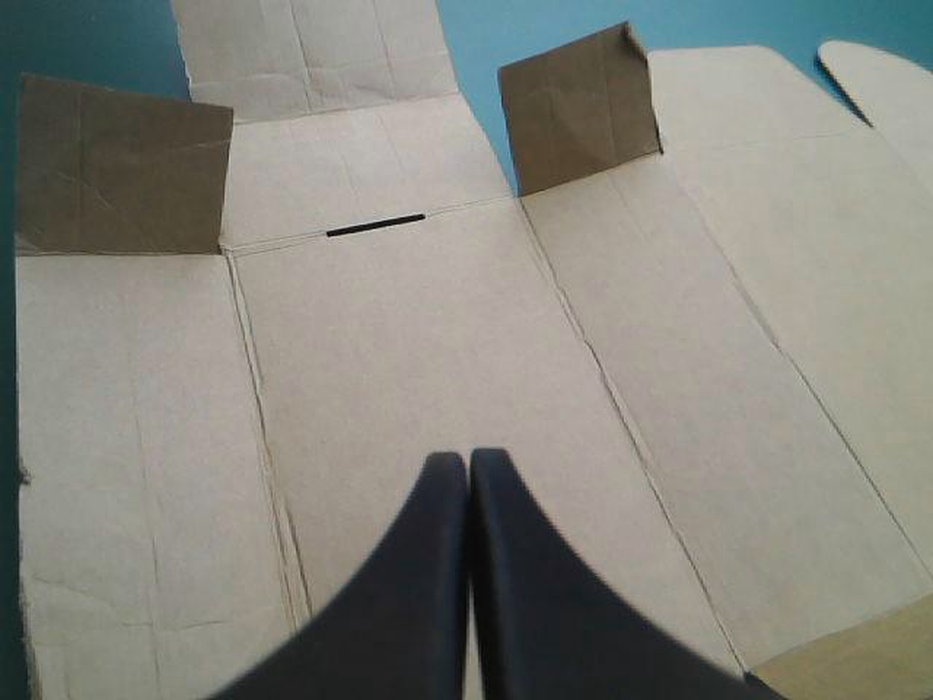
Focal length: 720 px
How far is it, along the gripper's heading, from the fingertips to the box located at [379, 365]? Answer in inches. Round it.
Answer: ~10 in
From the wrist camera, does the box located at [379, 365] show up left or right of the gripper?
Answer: left
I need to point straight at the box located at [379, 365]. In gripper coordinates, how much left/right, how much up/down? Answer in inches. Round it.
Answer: 2 in left, 3 in down
